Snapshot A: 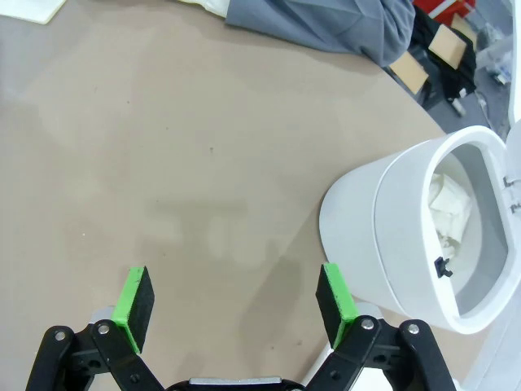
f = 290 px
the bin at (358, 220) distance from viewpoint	20.4 cm.
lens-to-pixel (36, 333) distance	19.8 cm.
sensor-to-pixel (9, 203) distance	20.3 cm.
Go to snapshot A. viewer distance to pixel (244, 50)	26.8 cm.
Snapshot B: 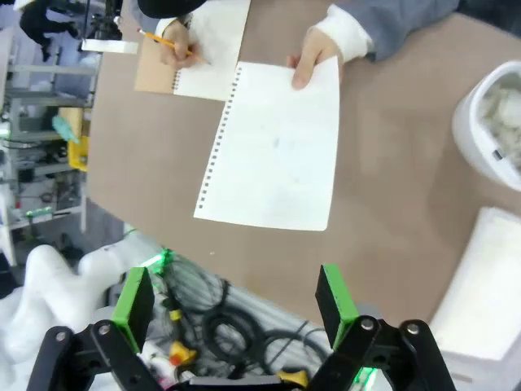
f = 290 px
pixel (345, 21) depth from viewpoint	32.5 cm.
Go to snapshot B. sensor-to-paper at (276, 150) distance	30.1 cm.
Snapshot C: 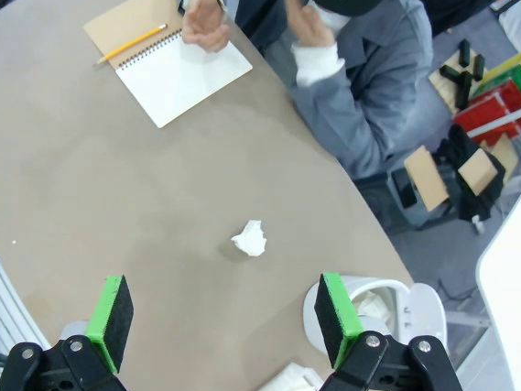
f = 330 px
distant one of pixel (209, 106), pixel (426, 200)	Pixel (426, 200).
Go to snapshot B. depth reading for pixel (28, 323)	54.2 cm.
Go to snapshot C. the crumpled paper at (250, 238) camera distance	50.4 cm.
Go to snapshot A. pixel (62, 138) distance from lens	22.1 cm.
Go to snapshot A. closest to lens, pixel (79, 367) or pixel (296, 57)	Pixel (79, 367).
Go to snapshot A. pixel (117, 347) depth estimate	7.9 cm.
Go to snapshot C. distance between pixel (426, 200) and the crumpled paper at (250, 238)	97.6 cm.
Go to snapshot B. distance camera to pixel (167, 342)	92.2 cm.
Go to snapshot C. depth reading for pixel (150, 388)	45.4 cm.
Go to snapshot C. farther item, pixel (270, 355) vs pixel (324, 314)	Pixel (270, 355).
